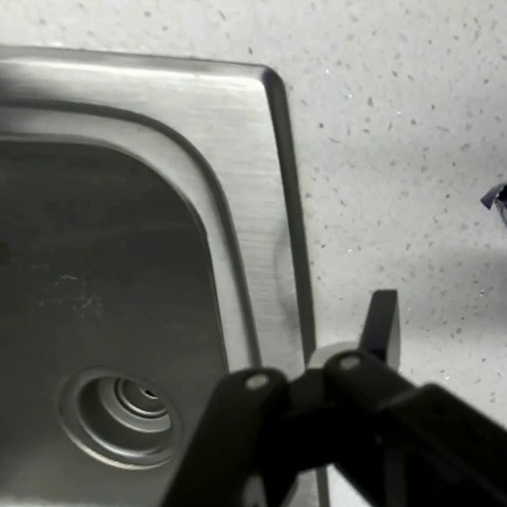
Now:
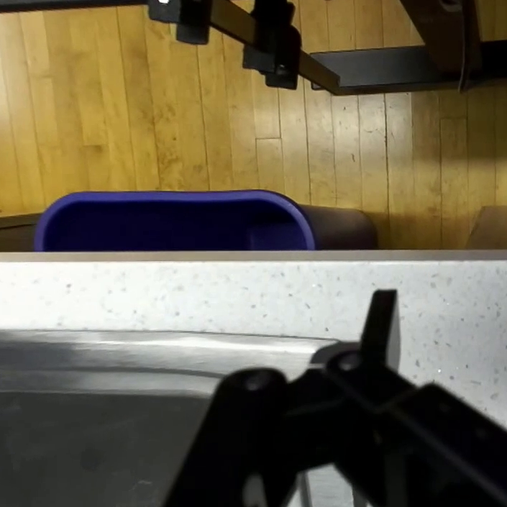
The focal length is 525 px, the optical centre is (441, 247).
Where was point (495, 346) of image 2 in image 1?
[470, 82]
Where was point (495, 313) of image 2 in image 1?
[473, 34]
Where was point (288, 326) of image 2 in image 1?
[198, 45]
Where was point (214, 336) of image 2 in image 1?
[99, 57]
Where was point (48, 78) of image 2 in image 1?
out of view
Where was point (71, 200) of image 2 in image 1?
out of view
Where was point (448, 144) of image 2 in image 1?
out of view
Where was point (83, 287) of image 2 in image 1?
out of view
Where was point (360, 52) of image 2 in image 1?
out of view
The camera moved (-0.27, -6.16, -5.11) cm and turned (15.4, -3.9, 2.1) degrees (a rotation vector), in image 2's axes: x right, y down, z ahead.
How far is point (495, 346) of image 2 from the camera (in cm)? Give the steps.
Match in image 1: (470, 82)
Lens distortion: small
Corrected for the turn = (470, 82) rotated by (-15.4, 3.9, -2.1) degrees = (501, 226)
Shift in y = 226 - 346 = -120 px
Pixels from centre = 226 - 247 = -21 px
Depth = (focal length · move down - pixels from centre · move ahead) / shift = (525 · (-6.16) - (-21) · (-5.11)) / (-120) = (-3234 - 107.31) / (-120) = -3341.31 / (-120) = 27.8 cm
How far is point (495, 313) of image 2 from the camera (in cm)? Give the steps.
Match in image 1: (473, 34)
Lens distortion: small
Corrected for the turn = (473, 34) rotated by (-15.4, 3.9, -2.1) degrees = (501, 183)
Shift in y = 183 - 313 = -130 px
Pixels from centre = 183 - 247 = -64 px
Depth = (focal length · move down - pixels from centre · move ahead) / shift = (525 · (-6.16) - (-64) · (-5.11)) / (-130) = (-3234 - 327.04) / (-130) = -3561.04 / (-130) = 27.4 cm
